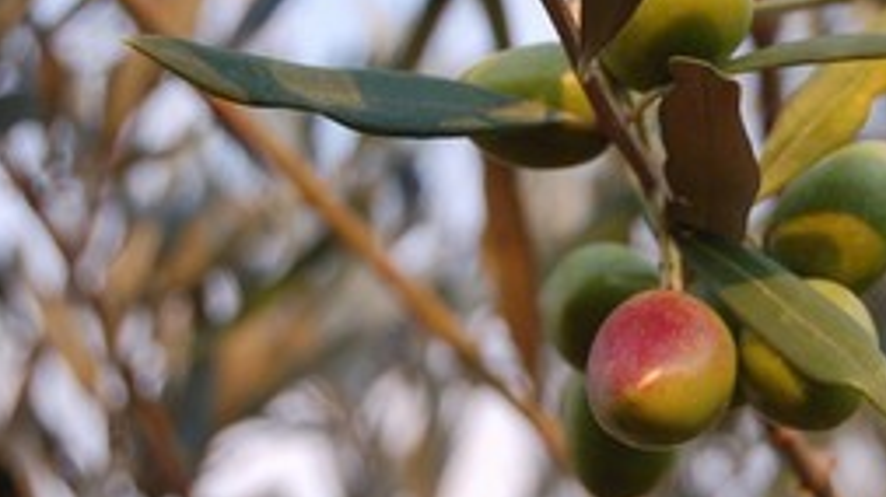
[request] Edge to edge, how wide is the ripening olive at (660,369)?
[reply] roughly 0.7 in
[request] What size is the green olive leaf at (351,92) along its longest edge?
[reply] roughly 2.1 in
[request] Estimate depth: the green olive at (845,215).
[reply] roughly 18.0 in
